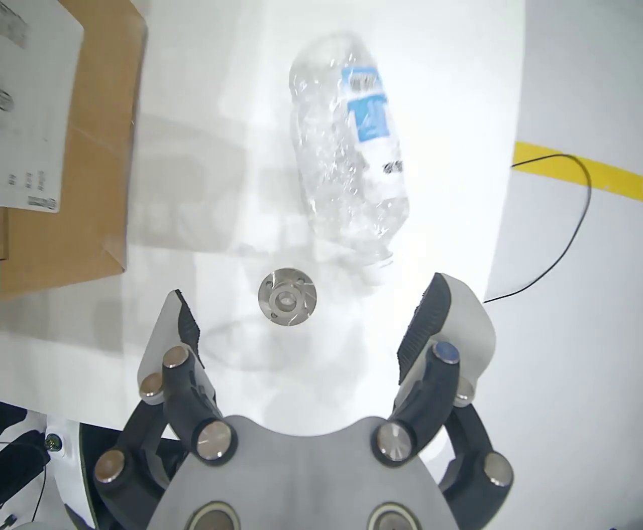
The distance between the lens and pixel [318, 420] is 26.3 centimetres.
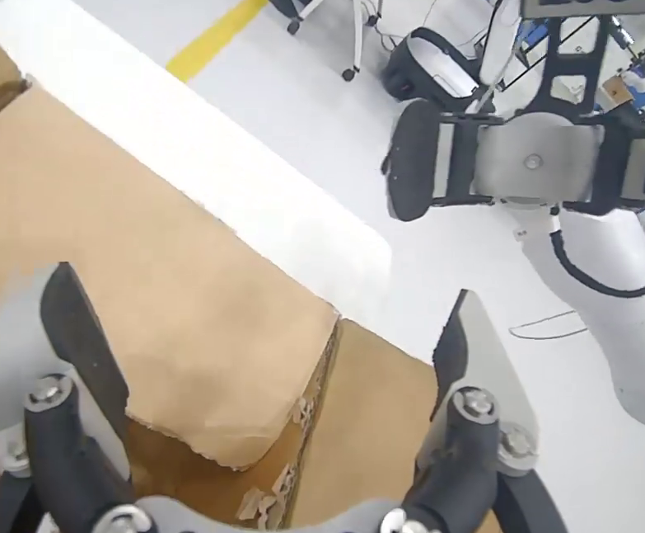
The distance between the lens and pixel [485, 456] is 7.9 centimetres.
